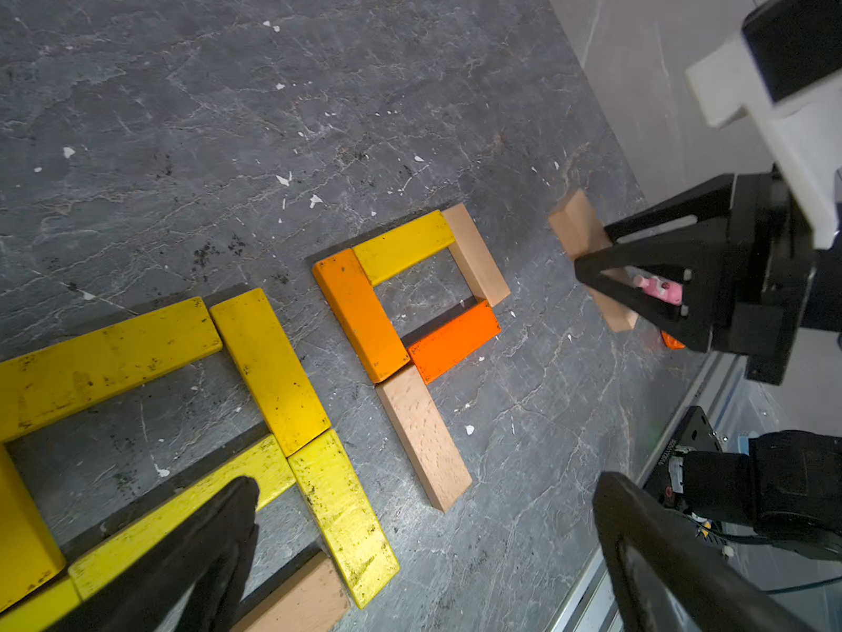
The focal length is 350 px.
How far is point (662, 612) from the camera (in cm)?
7.8
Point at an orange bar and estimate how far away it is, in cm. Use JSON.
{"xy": [452, 343], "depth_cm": 27.4}
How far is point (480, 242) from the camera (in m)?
0.32
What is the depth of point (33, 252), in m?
0.18
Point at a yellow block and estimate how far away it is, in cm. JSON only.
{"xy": [27, 391], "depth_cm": 15.3}
